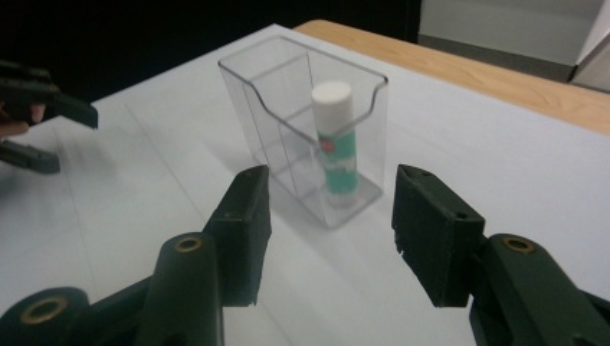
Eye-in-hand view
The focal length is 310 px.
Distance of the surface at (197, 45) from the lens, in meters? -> 0.866 m
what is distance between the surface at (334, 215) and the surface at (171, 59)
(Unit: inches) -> 30.9 in
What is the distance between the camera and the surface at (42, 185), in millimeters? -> 338 mm
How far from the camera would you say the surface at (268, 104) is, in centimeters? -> 24.8 cm
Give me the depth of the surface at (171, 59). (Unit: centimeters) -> 83.4 cm
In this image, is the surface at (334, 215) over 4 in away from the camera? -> yes
